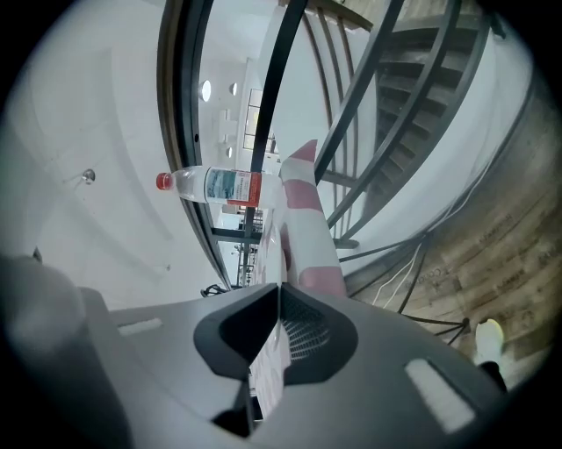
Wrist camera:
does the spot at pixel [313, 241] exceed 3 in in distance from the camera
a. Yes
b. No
a.
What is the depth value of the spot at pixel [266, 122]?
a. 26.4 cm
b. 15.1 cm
a.
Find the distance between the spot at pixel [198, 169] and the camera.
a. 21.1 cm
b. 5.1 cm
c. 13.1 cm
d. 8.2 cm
a.
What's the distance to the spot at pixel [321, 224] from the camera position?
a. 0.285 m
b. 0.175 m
b.
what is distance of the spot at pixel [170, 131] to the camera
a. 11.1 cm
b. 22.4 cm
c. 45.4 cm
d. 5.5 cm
b.
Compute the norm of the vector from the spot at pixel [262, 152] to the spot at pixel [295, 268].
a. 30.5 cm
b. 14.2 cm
a.
